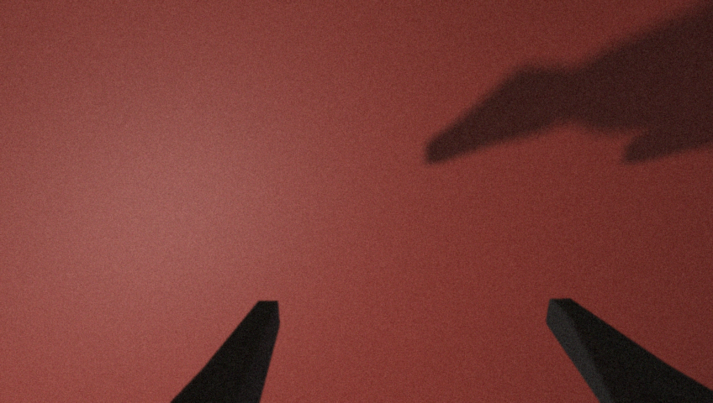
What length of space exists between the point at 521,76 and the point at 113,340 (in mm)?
266

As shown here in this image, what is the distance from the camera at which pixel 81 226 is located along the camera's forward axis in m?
0.204

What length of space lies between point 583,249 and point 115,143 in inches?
9.83

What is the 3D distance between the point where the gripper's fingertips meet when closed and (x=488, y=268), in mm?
111

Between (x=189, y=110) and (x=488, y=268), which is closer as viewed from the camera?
(x=189, y=110)

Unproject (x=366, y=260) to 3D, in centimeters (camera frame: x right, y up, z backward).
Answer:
(0.5, -3.2, -21.0)

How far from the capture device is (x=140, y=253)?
20.9 cm

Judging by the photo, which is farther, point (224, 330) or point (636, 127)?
point (224, 330)

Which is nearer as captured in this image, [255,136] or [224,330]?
[255,136]

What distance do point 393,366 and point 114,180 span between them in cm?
18.6

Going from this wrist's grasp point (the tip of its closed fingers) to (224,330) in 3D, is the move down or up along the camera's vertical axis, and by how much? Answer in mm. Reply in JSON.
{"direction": "down", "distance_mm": 42}

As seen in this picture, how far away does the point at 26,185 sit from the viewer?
198mm

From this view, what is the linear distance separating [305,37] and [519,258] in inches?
6.23

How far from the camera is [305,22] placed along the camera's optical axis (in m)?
0.174

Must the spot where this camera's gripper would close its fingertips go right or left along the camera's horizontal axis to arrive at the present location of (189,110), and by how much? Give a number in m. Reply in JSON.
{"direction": "left", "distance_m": 0.098}

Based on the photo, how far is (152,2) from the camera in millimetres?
172

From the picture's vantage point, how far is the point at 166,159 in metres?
0.193

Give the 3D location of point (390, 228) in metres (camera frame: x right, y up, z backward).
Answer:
(0.018, -0.015, -0.205)

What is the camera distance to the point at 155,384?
0.236 meters

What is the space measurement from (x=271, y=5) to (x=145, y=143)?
9.1 cm

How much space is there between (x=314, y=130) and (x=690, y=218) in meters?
0.203

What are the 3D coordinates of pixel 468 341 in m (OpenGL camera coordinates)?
(0.066, -0.082, -0.226)

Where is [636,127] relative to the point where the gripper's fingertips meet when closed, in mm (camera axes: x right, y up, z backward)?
(120, 70, -73)

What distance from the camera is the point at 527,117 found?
0.187m

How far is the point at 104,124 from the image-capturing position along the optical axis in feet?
0.617
